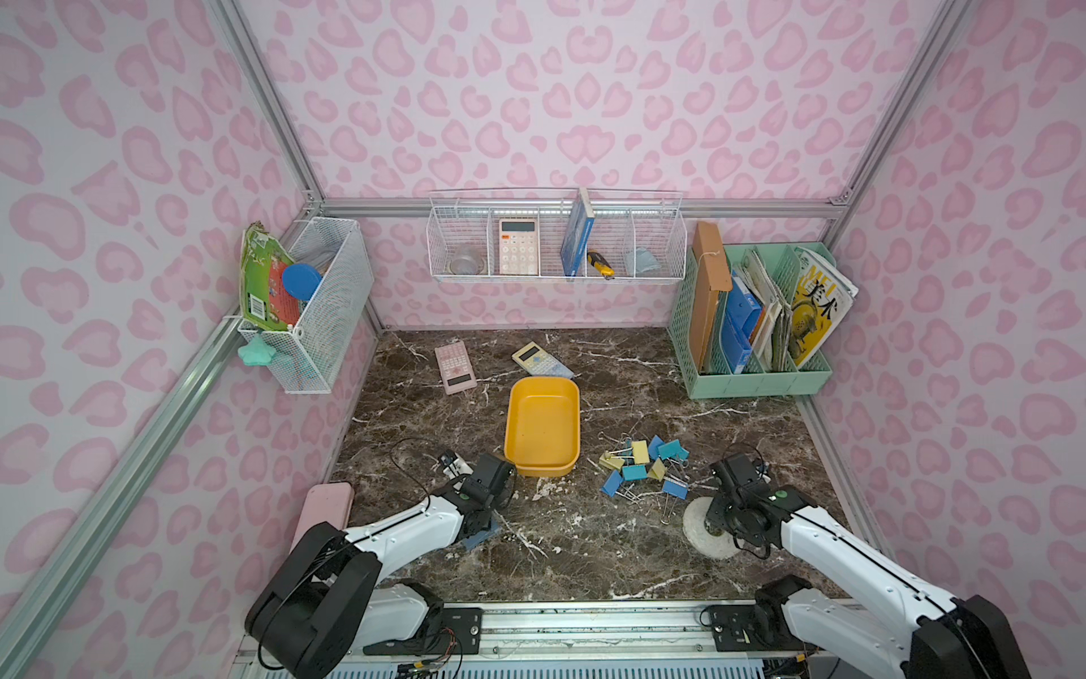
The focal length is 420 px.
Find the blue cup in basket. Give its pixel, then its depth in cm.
(640, 261), 103.4 cm
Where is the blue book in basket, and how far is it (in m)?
(578, 232), 0.889 m
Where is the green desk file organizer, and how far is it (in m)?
(747, 320), 0.975 m
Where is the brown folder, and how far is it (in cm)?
(710, 275), 85.5 cm
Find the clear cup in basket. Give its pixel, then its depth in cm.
(461, 265), 98.0 cm
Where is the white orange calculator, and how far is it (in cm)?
(518, 250), 96.3 cm
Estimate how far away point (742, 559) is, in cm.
82.5
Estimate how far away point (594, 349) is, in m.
1.184
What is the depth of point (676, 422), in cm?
102.6
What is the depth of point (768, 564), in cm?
82.1
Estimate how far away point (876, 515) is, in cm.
92.3
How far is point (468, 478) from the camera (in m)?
0.710
